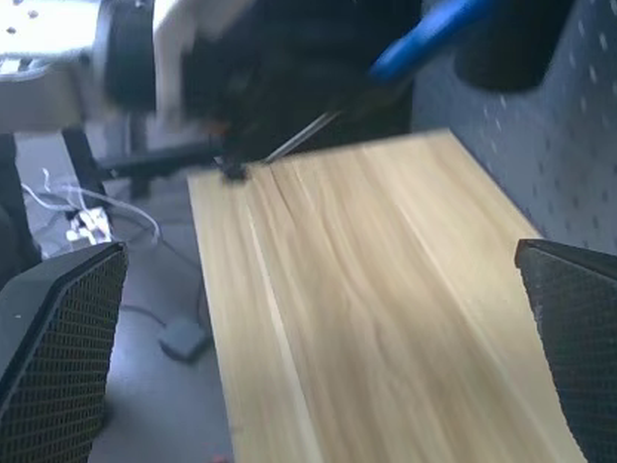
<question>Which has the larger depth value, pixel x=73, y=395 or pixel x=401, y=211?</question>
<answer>pixel x=401, y=211</answer>
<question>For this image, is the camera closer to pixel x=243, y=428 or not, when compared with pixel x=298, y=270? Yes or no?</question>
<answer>yes</answer>
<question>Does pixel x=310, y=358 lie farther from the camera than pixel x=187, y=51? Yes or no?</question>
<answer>yes</answer>
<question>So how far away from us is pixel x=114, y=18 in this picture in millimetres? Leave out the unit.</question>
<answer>240</answer>
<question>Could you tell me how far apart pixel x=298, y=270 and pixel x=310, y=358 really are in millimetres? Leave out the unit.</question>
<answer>89</answer>
